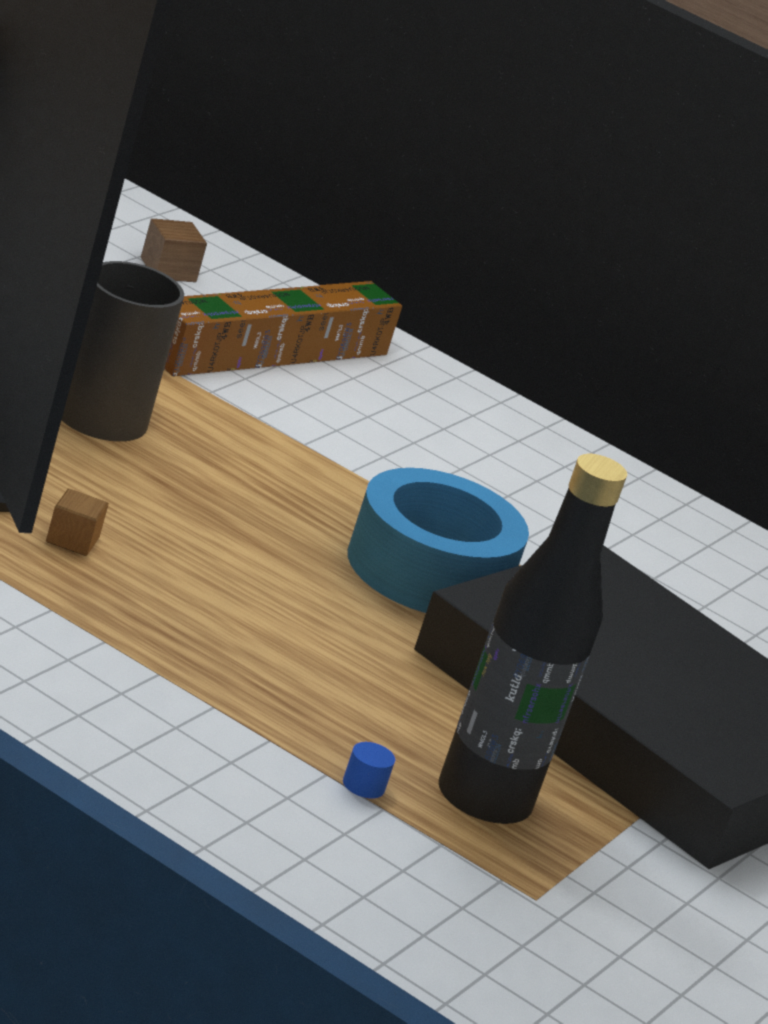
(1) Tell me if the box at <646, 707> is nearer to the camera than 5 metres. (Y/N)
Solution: Y.
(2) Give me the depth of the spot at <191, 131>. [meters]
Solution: 2.70
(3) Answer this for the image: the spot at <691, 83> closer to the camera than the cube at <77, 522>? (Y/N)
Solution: N.
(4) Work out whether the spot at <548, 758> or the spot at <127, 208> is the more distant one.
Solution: spot at <127, 208>
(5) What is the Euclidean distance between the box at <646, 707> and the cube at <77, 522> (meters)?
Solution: 0.38
